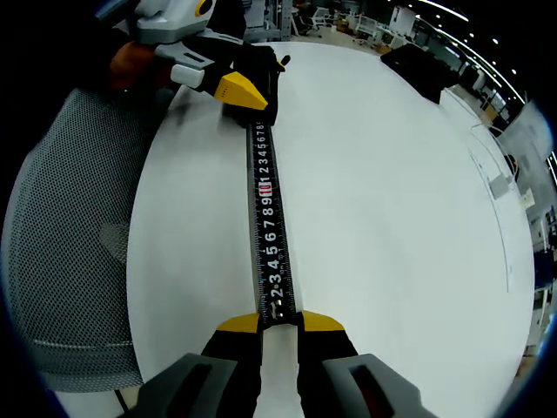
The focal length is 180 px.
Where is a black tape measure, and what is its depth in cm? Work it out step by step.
Position in the image: (270, 246)
Opposite edges: (251, 226), (284, 222)
Apparent size = √((284 - 251)² + (226 - 222)²) = 33 px
Actual size ≈ 2.3 cm
Distance = focal length × actual size / apparent size = 180 × 2.3 / 33 = 12.5 cm
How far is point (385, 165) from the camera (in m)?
0.17
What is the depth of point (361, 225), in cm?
14.9
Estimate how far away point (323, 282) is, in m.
0.13
